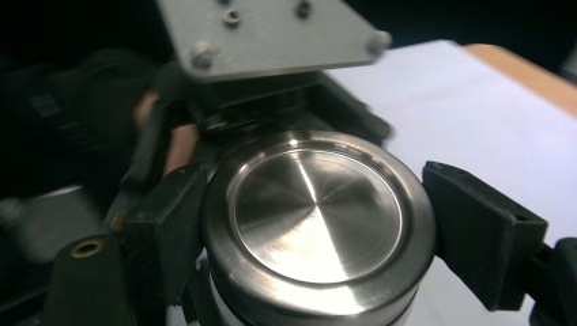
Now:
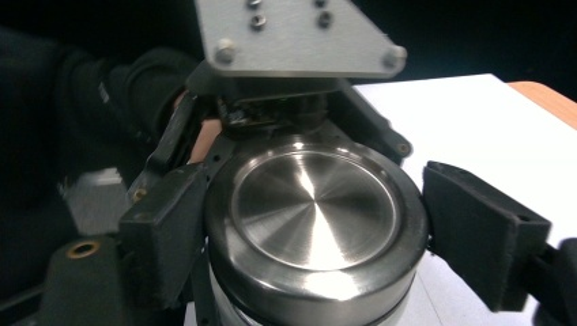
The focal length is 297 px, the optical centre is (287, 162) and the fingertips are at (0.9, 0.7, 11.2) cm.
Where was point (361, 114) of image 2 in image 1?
[341, 103]
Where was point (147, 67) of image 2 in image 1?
[96, 72]
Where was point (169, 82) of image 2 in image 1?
[123, 86]
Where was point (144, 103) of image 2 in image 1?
[101, 113]
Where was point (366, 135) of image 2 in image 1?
[348, 123]
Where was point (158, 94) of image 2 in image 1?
[114, 101]
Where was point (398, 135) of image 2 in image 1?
[376, 117]
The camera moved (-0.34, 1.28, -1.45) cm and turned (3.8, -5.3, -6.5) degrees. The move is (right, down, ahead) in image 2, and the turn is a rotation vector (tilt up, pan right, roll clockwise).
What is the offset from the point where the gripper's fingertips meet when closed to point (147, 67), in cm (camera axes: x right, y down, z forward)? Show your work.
Same point in image 1: (96, 72)
Lens distortion: too large to triangulate
Estimated depth ≈ 24.8 cm
Right of the camera ≈ -11.8 cm
Down from the camera ≈ -8.1 cm
From the fingertips = (right, down, depth) - fingertips = (-11.8, -8.1, 24.8) - (0.9, 0.7, 11.2) = (-12.7, -8.8, 13.6) cm
Between the fingers? no
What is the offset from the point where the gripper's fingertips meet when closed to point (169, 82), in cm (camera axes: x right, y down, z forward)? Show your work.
Same point in image 1: (123, 86)
Lens distortion: small
With the camera's turn undone = (123, 86) rotated by (-3.8, 5.3, 6.5) degrees = (167, 94)
Shift in y = 94 - 82 = 12 px
Pixels from centre = 94 - 162 = -68 px
Depth = (focal length × move down - pixels from centre × move ahead) / shift = (297 × 1.28 - (-68) × (-1.45)) / 12 = (380.16 - 98.6) / 12 = 281.56 / 12 = 23.5 cm
Right of the camera = (x - centre x) × depth / focal length = (169 - 287) × 23.5 / 297 = -9.3 cm
Down from the camera = (y - centre y) × depth / focal length = (82 - 162) × 23.5 / 297 = -6.3 cm
From the fingertips = (right, down, depth) - fingertips = (-9.3, -6.3, 23.5) - (0.9, 0.7, 11.2) = (-10.2, -7.0, 12.3) cm
Between the fingers? no
